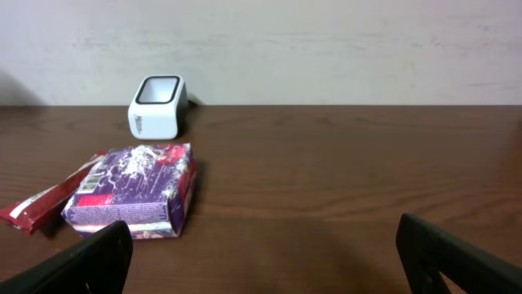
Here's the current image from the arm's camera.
The purple packet - right of the hand or not? (Y/N)

N.

I want to know how far the purple packet is from the camera. Use m. Answer in a sentence.

The purple packet sits about 0.279 m away.

